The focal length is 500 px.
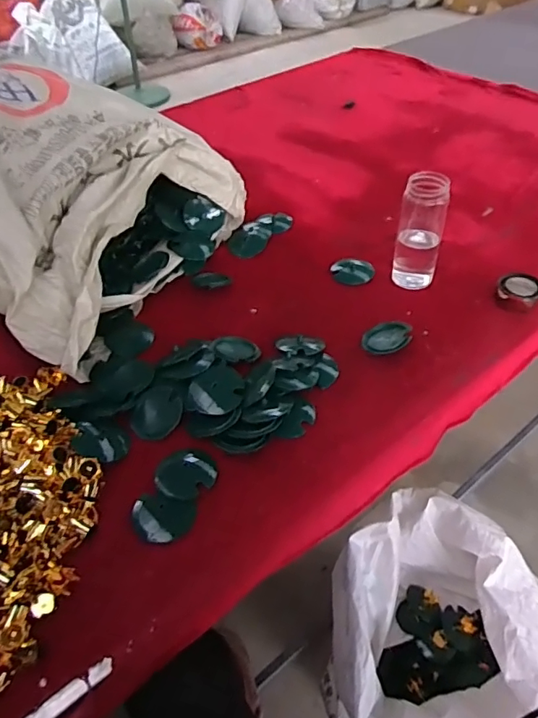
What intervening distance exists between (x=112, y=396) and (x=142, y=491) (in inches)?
6.05

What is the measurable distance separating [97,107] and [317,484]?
771 mm

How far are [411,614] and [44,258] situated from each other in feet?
2.988

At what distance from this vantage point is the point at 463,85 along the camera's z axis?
1486mm

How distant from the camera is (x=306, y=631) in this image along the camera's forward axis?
114.8 centimetres

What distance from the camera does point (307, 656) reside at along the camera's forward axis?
3.645 feet

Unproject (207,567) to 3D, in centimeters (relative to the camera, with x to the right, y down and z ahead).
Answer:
(-6.7, 22.9, 54.8)

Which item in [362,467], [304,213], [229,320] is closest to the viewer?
[362,467]

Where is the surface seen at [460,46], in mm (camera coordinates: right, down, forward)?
(686, -1115, 1781)

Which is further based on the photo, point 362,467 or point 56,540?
point 362,467

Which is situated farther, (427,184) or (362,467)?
(427,184)

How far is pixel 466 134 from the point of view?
125.4 centimetres

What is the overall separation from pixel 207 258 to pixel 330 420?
448mm

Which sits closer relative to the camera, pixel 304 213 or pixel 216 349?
pixel 216 349

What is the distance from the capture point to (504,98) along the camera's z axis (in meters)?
1.387

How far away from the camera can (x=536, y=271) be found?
819 mm

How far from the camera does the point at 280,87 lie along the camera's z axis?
152.3 centimetres

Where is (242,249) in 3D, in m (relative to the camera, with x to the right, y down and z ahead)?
(-0.052, -0.217, 0.987)

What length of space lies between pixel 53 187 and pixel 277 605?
3.294ft

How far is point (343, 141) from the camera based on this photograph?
1293 millimetres

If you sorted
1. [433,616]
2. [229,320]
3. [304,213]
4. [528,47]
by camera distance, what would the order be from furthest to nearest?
[528,47] → [304,213] → [433,616] → [229,320]

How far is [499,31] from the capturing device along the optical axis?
1.787m

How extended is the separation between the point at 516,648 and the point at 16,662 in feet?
2.165
